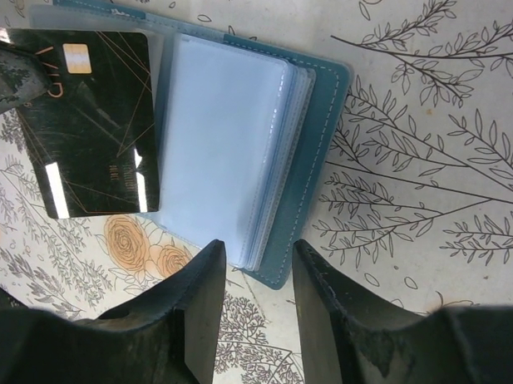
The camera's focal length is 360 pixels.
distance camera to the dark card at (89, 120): 6.0 inches
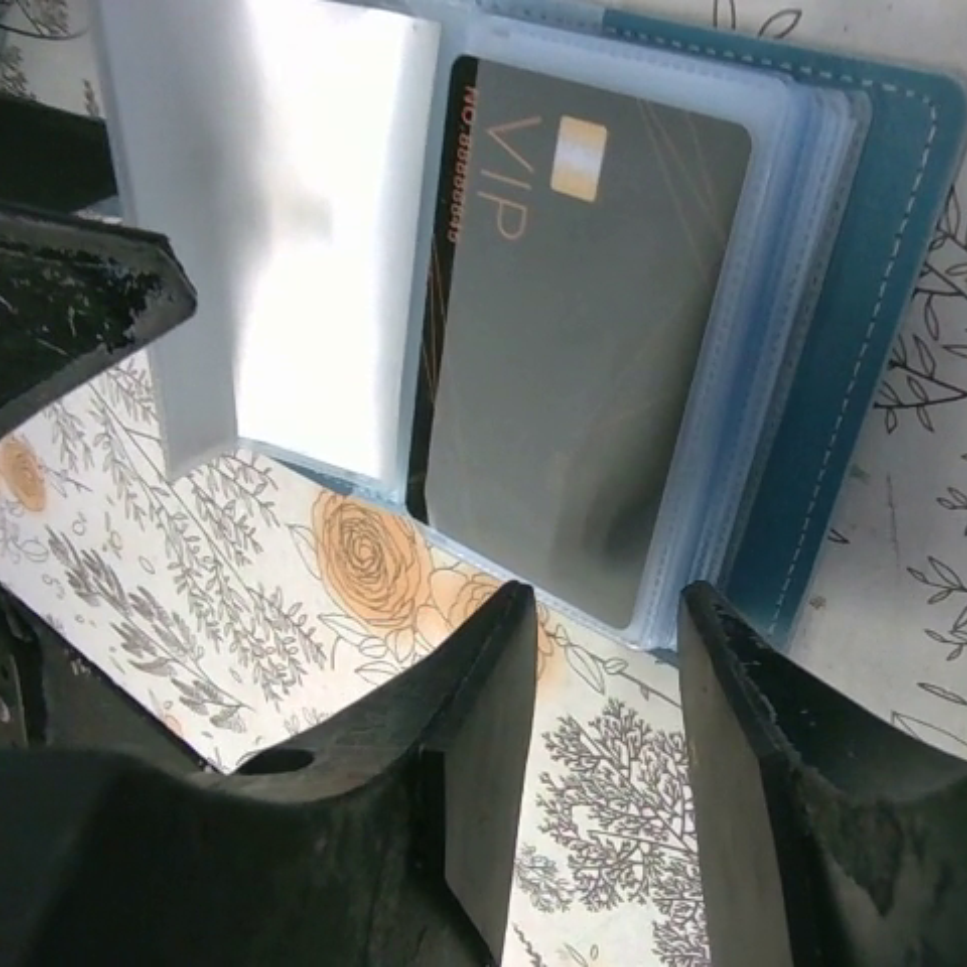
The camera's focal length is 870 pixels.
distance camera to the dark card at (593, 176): 5.2 inches
